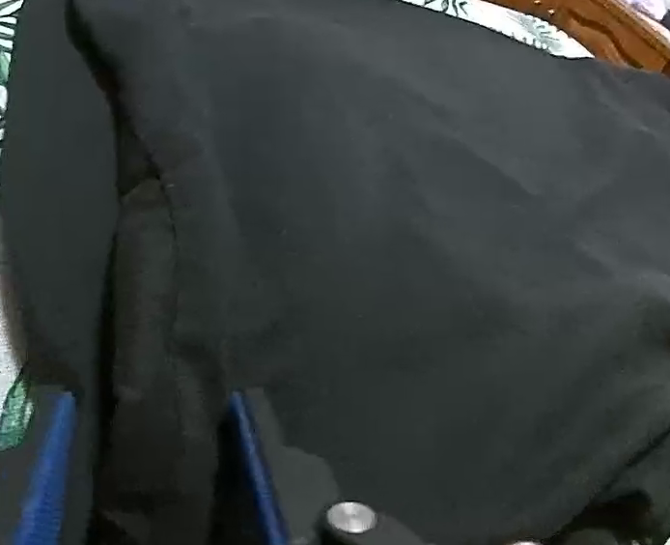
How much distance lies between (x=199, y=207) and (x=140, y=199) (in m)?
0.016

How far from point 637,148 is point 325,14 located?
0.216m

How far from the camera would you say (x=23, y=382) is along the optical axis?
0.386 feet

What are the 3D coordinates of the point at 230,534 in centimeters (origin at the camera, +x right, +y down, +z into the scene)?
(-1.8, 5.2, 10.9)

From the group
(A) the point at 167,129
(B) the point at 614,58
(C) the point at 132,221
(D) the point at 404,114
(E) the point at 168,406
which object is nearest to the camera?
(E) the point at 168,406

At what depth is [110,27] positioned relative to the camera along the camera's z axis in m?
0.207

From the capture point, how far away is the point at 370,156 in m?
0.214

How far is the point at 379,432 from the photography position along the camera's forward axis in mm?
146

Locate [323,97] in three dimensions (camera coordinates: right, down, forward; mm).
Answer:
(-2, -68, 228)

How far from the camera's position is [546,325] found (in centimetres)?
19.0

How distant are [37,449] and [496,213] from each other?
0.617 feet

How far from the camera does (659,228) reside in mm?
291

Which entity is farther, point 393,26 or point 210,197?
point 393,26

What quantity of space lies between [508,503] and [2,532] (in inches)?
4.76

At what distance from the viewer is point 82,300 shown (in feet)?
0.437

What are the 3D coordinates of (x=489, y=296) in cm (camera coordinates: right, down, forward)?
(5.1, 0.8, 19.0)

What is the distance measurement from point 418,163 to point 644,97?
0.337 meters

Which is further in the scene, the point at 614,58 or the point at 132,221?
the point at 614,58

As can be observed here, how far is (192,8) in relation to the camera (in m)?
0.250

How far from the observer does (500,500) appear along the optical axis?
0.144m

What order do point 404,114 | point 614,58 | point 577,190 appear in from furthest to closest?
point 614,58, point 577,190, point 404,114

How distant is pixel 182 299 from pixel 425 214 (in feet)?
0.326

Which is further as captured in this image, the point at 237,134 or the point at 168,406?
the point at 237,134
